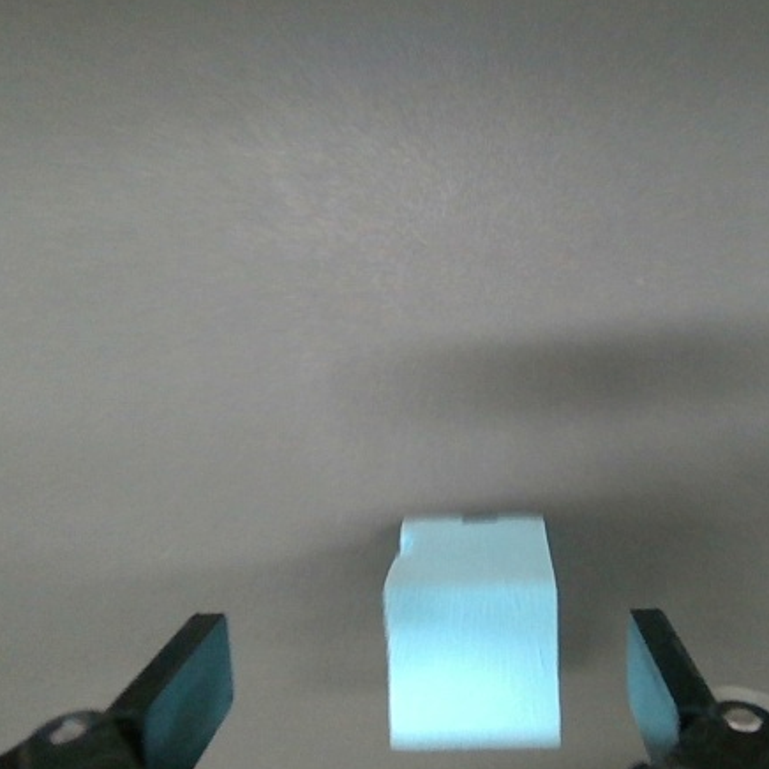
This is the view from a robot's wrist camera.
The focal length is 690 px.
[request] width of the blue block seen at (473, 634)?
[reply] 0.056 m or so.
[request] Longest side of the blue block seen at (473, 634) — how long?
[reply] I'd guess 0.081 m.
[request] depth of the blue block seen at (473, 634)
[reply] I'd say 0.226 m.
